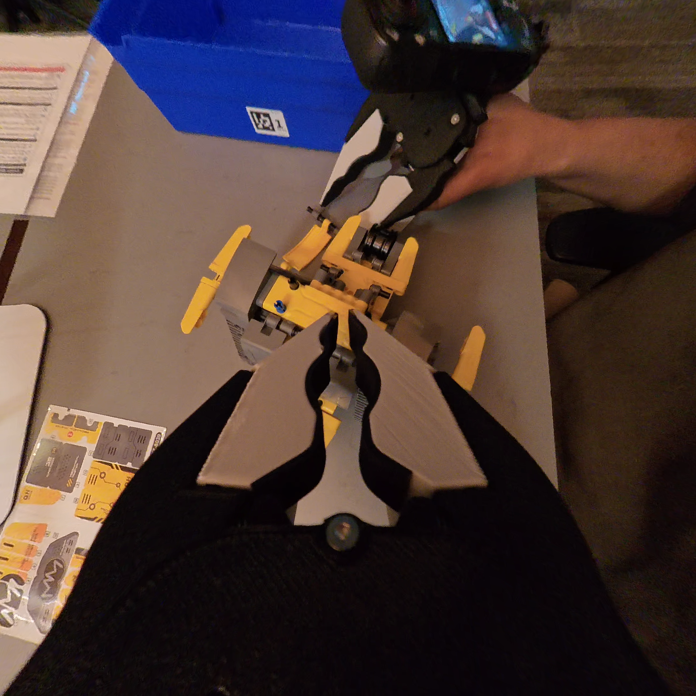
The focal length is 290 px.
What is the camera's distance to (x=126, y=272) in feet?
1.063

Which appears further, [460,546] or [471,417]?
[471,417]

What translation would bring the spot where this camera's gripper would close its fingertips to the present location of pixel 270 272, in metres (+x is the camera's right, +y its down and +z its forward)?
(-0.047, -0.031, 0.024)

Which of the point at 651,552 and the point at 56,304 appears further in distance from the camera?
the point at 56,304

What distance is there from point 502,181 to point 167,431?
1.239 feet

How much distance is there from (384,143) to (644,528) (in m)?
0.346

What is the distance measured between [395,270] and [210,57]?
0.254m

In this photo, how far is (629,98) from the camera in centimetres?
119.1

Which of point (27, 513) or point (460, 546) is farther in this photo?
point (27, 513)

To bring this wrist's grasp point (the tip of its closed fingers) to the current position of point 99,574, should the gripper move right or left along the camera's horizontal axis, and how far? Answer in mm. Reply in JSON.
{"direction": "left", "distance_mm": 43}

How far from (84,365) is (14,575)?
19.3 cm

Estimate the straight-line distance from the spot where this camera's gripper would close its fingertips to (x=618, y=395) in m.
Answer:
0.237

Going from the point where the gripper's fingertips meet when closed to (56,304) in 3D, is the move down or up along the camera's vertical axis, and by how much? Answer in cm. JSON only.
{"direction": "up", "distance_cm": 3.3}

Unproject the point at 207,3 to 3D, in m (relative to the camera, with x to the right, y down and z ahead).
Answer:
(-0.177, -0.435, 0.369)

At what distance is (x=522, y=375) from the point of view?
0.274 meters

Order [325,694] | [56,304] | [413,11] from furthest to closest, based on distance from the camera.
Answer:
[56,304], [413,11], [325,694]

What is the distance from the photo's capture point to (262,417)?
80 mm

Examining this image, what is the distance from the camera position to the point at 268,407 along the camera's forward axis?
3.27 inches

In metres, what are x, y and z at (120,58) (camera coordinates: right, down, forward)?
(-0.217, -0.276, 0.279)

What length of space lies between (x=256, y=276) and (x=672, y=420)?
0.290 m

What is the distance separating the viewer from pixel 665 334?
0.211 m

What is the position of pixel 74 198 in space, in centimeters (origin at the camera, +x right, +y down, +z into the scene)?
(-32.8, -17.9, 34.9)

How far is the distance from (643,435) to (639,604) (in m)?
0.112

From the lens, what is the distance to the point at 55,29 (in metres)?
1.422

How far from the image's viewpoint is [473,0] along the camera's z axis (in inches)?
5.65

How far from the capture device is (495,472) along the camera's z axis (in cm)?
6.7

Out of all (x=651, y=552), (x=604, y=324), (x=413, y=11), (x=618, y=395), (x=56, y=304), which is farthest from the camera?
(x=56, y=304)
